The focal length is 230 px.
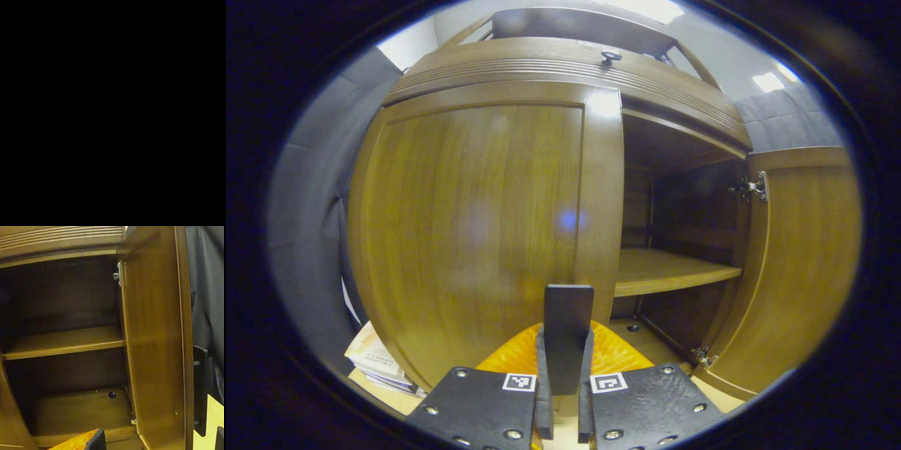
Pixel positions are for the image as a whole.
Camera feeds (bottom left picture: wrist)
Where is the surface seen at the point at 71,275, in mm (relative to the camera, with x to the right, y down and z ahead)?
(-157, -259, 787)

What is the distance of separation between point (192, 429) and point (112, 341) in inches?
12.59

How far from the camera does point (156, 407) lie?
32.6 centimetres

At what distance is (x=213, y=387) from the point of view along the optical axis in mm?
1156

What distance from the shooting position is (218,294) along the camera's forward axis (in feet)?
3.534

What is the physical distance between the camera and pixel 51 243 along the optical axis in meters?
0.415

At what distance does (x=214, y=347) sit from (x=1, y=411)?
3.520ft

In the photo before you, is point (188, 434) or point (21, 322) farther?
point (21, 322)

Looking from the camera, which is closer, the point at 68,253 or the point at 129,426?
the point at 68,253

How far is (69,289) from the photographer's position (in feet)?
2.619

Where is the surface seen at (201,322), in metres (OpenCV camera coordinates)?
(0.508, -0.104, 1.202)

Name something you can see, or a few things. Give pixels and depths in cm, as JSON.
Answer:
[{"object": "shoe cabinet", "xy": [26, 233], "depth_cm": 40.5}]

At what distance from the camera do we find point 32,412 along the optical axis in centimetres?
75.4

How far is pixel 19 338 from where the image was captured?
670mm

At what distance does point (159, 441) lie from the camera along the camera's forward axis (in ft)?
1.109

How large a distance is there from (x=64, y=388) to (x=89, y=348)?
50.9 centimetres

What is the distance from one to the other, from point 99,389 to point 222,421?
51.2 centimetres

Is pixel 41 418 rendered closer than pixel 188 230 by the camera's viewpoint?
Yes
